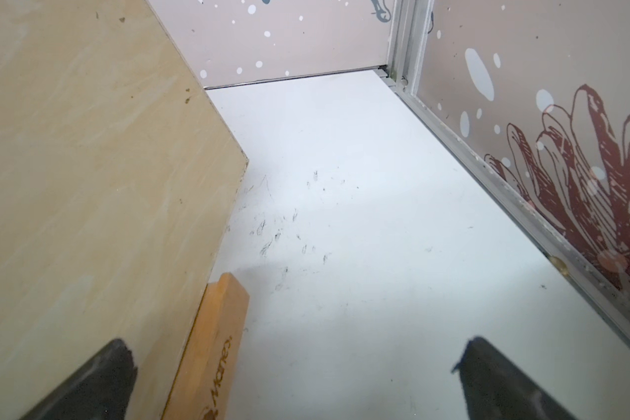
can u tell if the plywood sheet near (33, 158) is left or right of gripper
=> left
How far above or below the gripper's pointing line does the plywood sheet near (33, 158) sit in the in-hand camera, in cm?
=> 4.1 cm up
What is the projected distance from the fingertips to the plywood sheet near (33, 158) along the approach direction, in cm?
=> 3.4 cm
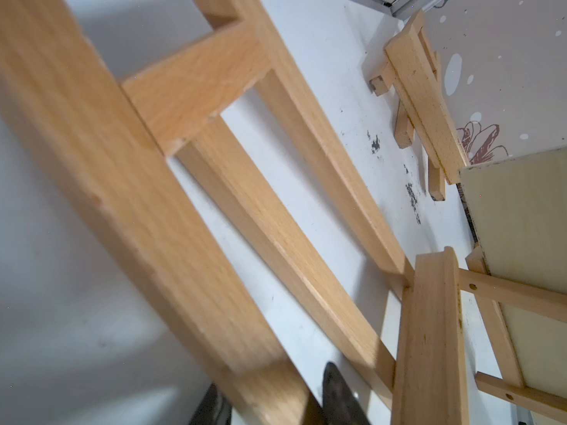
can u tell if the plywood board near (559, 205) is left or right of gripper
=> right
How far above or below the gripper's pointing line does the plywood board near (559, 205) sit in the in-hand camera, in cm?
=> 0.9 cm up
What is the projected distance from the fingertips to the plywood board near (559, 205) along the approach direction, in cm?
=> 12.8 cm
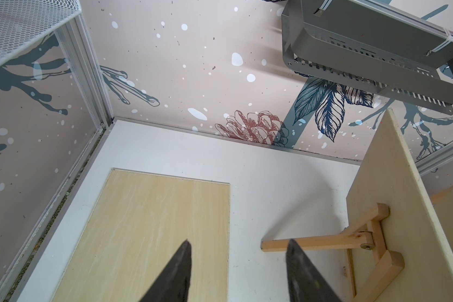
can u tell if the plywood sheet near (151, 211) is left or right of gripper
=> left
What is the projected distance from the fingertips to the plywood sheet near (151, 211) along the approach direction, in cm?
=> 24.5 cm
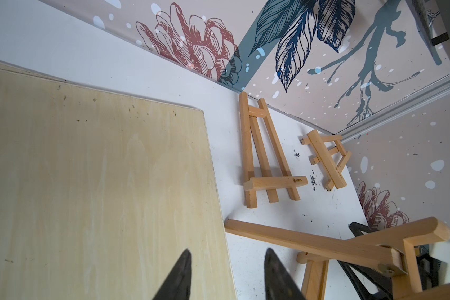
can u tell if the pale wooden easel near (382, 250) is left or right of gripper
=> right
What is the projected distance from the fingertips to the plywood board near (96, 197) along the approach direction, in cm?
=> 11.6 cm
